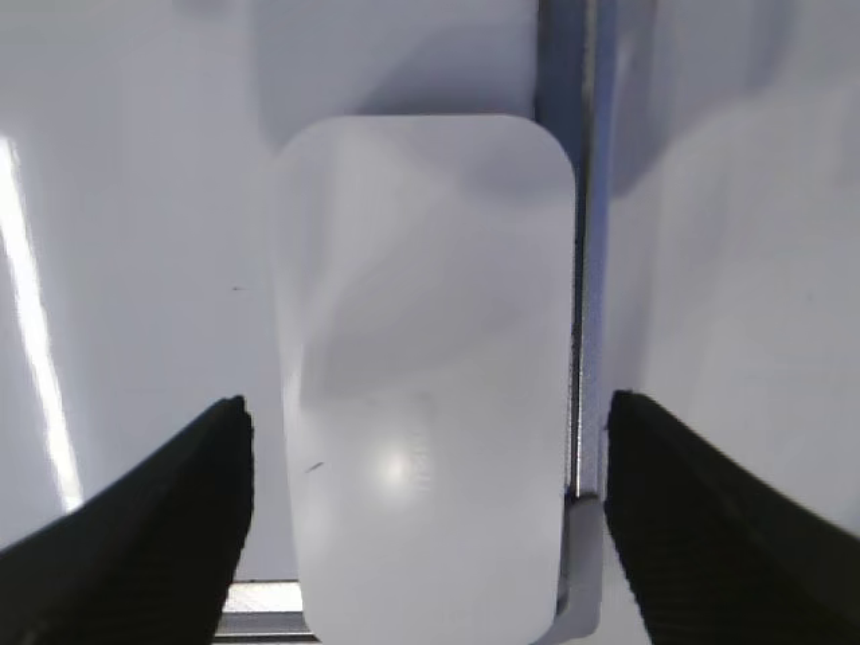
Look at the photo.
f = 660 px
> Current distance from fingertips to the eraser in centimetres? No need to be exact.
3 centimeters
